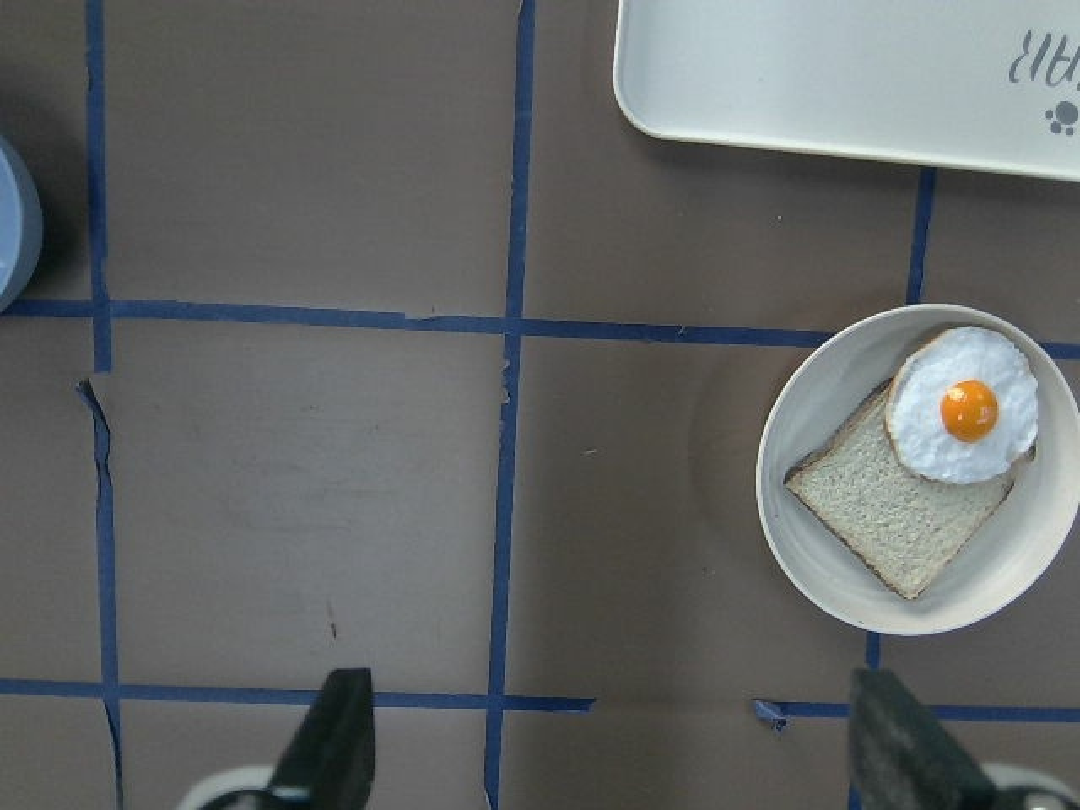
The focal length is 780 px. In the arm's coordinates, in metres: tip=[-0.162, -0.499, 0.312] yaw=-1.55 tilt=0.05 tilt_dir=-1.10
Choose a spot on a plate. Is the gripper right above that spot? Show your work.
Plate: at (810, 559)
Where the gripper would land: (546, 453)
Gap right in the picture ≈ 0.162 m
Gap up in the picture ≈ -0.068 m
Picture right, in the arm's axes = (cos(yaw), sin(yaw)) = (cos(-1.55), sin(-1.55)) = (0.021, -1.000)
Picture up, in the arm's axes = (-sin(yaw), cos(yaw)) = (1.000, 0.021)
Move = gap right × picture right + gap up × picture up = 0.162 × (0.021, -1.000) + (-0.068) × (1.000, 0.021) = (-0.065, -0.163) m
Target = tip + move = (-0.162, -0.499) + (-0.065, -0.163) = (-0.227, -0.662) m
Distance to move = √((-0.065)² + (-0.163)²) = 0.175 m
Lined up (within 0.02 m)? 0.175 ≥ 0.02, so no
